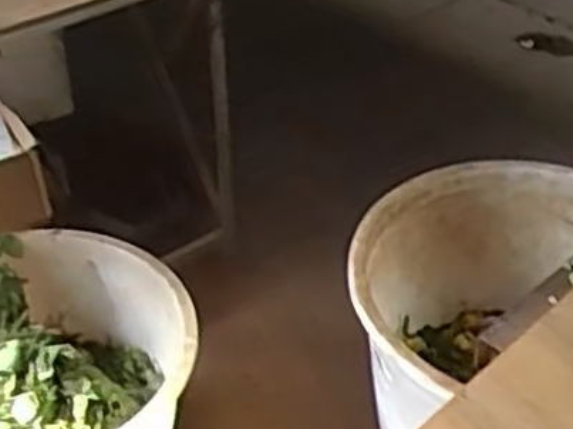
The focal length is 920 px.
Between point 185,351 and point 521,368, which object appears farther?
point 185,351

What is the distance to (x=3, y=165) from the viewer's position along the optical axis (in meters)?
2.158

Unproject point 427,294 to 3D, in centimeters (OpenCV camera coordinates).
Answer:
(30.9, 17.7, 201.2)

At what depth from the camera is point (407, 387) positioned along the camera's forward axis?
4.878 feet

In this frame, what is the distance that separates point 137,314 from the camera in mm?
1811

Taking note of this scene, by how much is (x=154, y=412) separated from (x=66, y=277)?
1.367 ft

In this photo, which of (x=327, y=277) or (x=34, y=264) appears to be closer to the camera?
(x=34, y=264)

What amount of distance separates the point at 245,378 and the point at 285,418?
0.142m

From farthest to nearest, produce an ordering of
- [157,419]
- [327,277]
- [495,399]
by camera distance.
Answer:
[327,277] → [157,419] → [495,399]

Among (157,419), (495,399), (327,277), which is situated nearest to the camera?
(495,399)

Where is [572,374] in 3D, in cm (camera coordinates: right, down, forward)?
(30.1, 16.9, 95.3)

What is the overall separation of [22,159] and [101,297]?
0.494m

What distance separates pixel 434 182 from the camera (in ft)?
5.906

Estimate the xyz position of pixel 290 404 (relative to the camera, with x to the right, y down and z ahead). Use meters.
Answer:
(0.009, 0.402, 1.945)

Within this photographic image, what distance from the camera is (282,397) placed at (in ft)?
6.447

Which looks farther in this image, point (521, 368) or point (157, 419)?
point (157, 419)

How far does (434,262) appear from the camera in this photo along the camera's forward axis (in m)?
1.958

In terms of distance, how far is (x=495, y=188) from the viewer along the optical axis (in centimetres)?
183.2

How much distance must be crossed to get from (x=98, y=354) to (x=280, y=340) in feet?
1.345

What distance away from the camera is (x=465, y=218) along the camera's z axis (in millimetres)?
1872

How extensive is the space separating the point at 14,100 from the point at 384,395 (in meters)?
1.545

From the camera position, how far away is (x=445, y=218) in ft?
6.171

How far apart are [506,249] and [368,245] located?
369 millimetres
